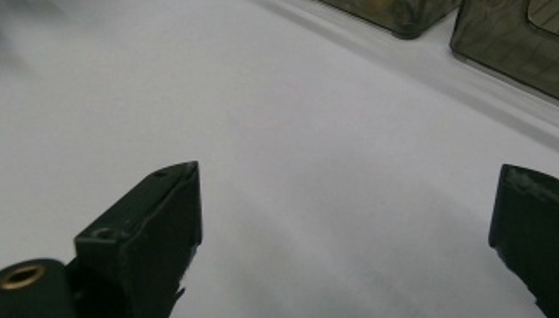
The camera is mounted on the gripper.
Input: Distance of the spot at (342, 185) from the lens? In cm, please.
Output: 15.7 cm.
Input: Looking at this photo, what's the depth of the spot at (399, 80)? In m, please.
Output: 0.198 m.
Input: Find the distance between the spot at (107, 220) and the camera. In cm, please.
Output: 6.9 cm.
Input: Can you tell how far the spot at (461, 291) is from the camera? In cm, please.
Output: 12.3 cm.
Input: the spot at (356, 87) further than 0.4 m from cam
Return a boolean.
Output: False
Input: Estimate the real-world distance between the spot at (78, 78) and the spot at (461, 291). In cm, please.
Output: 23.0 cm.
